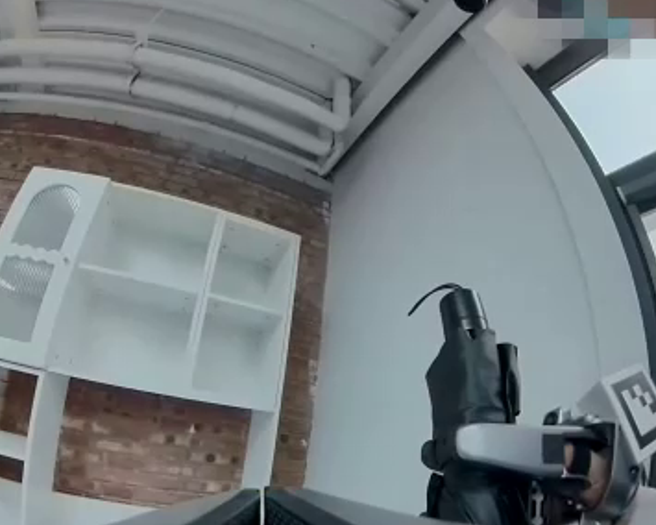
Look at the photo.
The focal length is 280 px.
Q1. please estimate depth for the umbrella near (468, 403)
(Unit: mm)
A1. Roughly 190 mm.

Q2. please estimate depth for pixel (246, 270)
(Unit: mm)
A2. Roughly 1156 mm.

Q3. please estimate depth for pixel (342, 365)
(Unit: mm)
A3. Roughly 1110 mm.

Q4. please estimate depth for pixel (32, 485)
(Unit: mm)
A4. Roughly 301 mm.

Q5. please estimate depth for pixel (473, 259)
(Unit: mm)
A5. Roughly 801 mm.

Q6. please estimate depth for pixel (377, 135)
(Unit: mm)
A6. Roughly 1515 mm.

